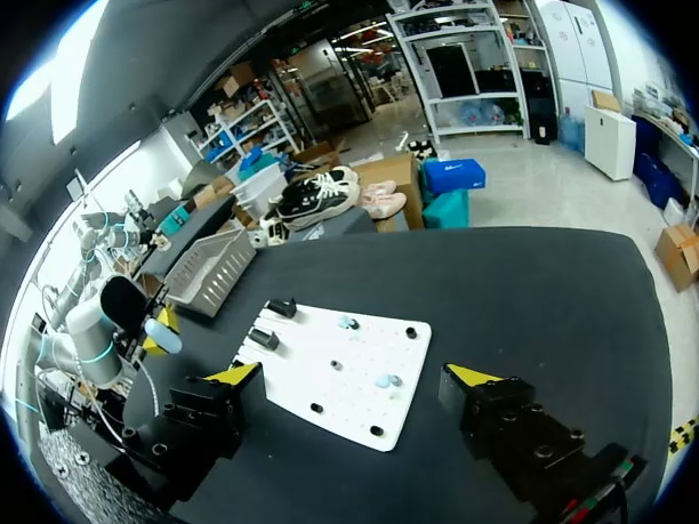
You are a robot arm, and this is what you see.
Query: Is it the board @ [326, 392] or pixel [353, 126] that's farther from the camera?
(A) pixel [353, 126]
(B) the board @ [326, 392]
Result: (A)
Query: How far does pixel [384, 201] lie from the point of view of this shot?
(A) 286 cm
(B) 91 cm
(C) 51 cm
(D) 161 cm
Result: (B)
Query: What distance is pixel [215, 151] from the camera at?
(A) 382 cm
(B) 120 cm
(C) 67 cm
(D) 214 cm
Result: (A)
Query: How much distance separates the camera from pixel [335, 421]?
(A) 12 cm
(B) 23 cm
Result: (B)
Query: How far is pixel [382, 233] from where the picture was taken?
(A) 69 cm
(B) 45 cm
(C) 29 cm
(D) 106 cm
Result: (B)
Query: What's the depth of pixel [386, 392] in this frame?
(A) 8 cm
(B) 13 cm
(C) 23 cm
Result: (C)
